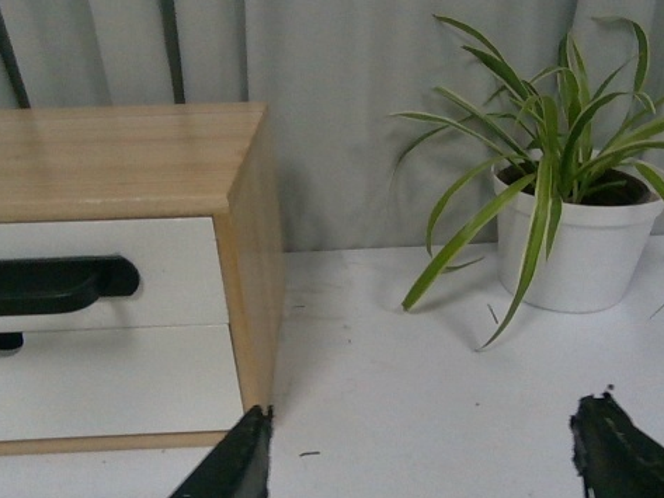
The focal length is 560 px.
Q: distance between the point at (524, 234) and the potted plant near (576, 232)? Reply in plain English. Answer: That's roughly 5.6 centimetres.
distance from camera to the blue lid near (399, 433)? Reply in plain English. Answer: This image doesn't seem to have a blue lid in it.
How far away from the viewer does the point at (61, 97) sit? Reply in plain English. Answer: Close to 61.6 centimetres.
